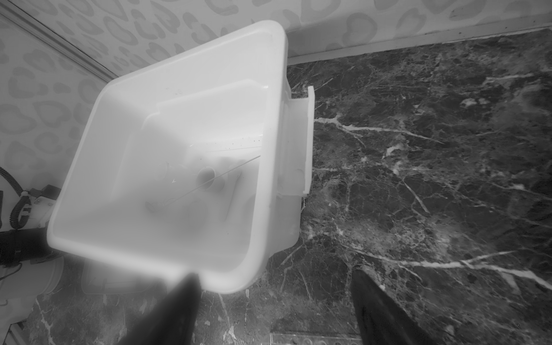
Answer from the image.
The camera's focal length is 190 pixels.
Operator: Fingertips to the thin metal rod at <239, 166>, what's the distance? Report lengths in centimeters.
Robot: Approx. 29.0 cm.
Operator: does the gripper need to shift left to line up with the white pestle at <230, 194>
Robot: Yes.
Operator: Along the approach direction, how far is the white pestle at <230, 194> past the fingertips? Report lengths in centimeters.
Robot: Approx. 24.0 cm.
